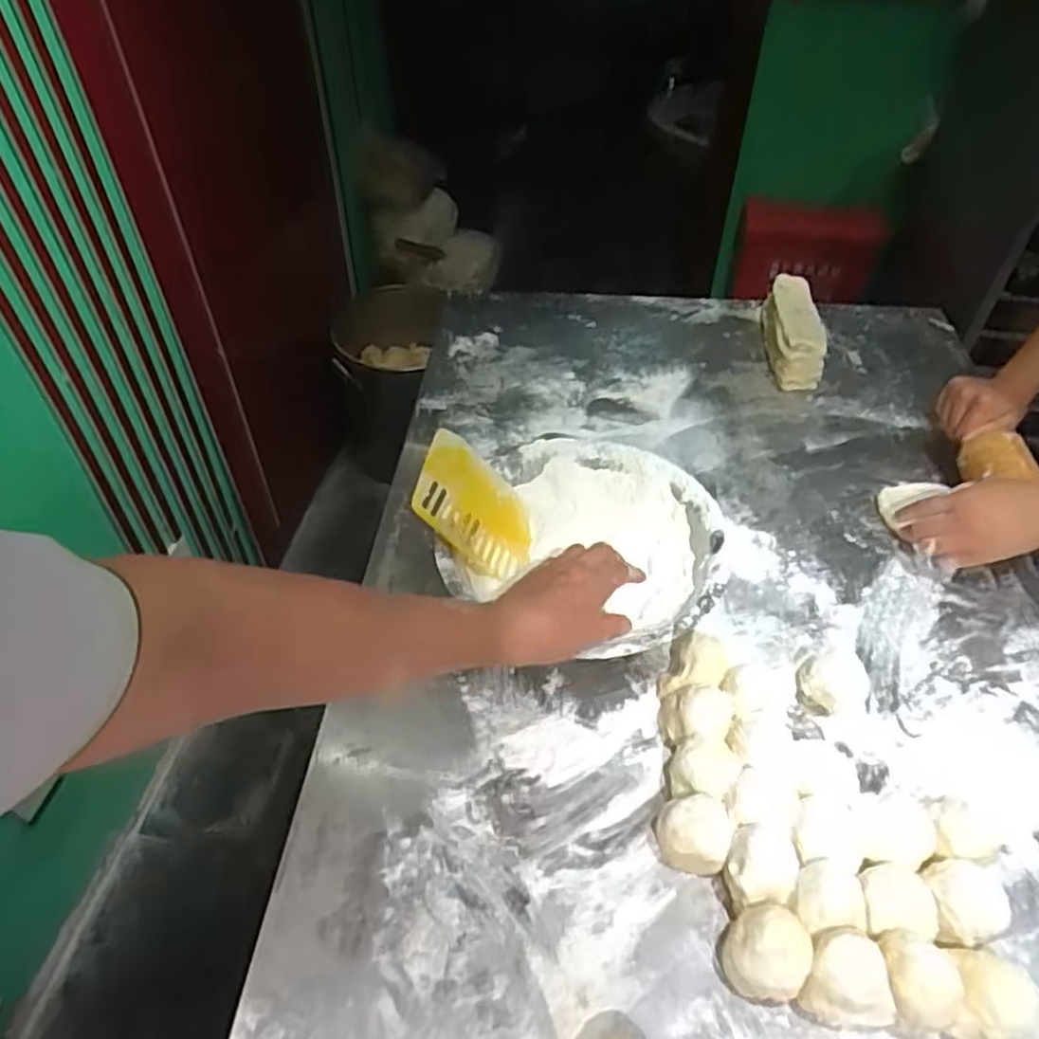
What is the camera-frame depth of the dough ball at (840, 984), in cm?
50.0
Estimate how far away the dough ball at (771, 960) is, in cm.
50.9
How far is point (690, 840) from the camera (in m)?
0.543
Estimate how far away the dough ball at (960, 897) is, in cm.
53.6
